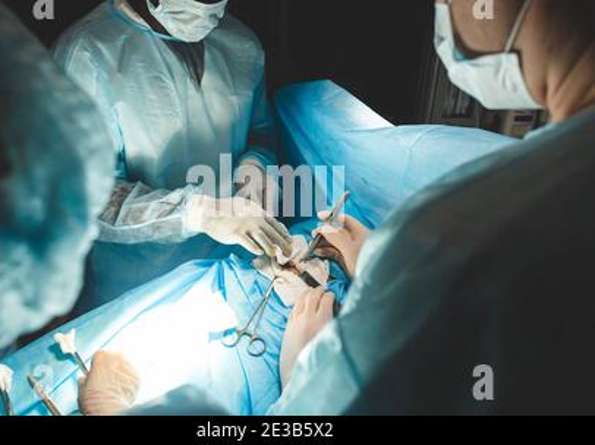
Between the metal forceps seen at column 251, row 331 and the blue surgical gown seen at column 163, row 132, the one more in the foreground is the metal forceps.
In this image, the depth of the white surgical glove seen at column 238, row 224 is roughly 98.7 centimetres.
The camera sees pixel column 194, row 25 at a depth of 102.7 centimetres.
